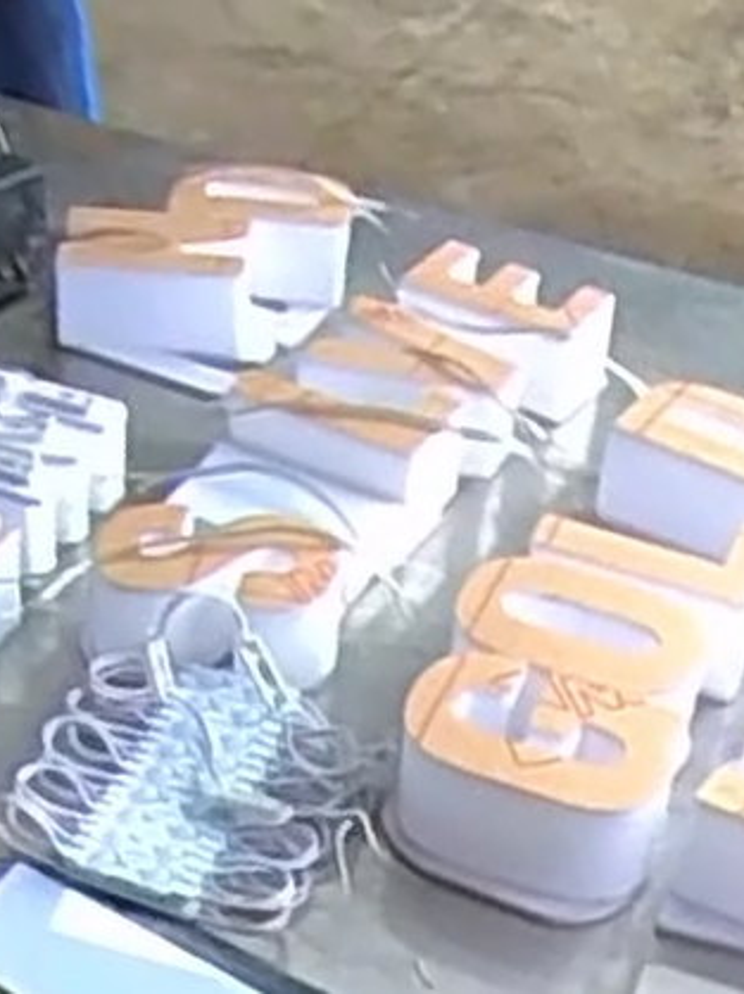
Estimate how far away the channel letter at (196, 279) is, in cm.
84.8
